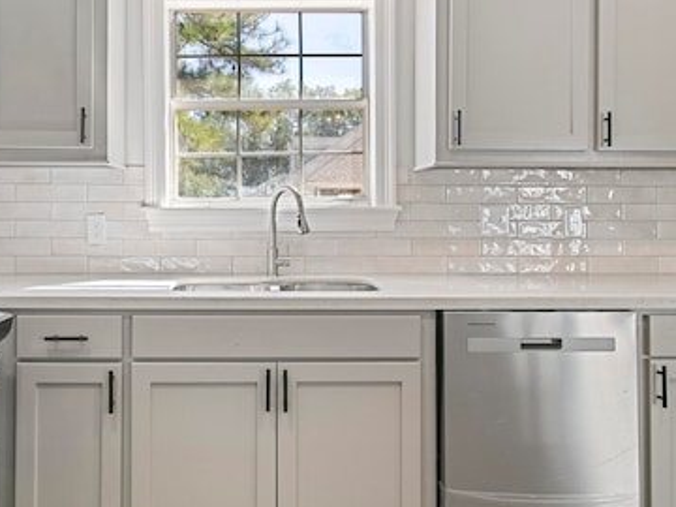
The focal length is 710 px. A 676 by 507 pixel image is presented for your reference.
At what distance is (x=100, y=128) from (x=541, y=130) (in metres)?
1.49

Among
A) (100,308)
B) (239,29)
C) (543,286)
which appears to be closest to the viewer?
(100,308)

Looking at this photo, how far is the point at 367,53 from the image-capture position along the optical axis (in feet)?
9.32

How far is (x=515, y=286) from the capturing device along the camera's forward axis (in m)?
2.36

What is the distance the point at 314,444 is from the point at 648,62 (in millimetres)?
1688

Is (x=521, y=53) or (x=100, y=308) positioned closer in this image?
(x=100, y=308)

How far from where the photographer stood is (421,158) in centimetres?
265

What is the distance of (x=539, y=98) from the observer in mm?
2455

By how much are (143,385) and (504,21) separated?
167 cm

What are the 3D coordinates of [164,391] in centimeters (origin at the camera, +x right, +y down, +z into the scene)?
(-51, 40, 203)

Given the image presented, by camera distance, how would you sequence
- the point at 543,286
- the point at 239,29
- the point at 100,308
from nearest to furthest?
the point at 100,308 < the point at 543,286 < the point at 239,29

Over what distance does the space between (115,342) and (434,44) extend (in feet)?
4.74

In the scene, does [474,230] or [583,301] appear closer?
[583,301]

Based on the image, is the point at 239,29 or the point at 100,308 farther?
the point at 239,29

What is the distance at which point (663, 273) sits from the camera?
288 centimetres

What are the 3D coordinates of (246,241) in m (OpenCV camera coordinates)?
(-0.36, -0.05, 2.72)

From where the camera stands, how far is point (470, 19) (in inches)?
95.6

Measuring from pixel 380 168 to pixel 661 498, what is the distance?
4.71 feet

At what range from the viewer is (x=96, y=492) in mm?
2027

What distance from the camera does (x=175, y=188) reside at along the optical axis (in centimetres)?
278

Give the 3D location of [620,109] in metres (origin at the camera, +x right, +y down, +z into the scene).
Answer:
(0.95, -0.49, 2.49)

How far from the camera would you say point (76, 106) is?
2.29 m

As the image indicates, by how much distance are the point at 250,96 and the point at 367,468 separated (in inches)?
60.0
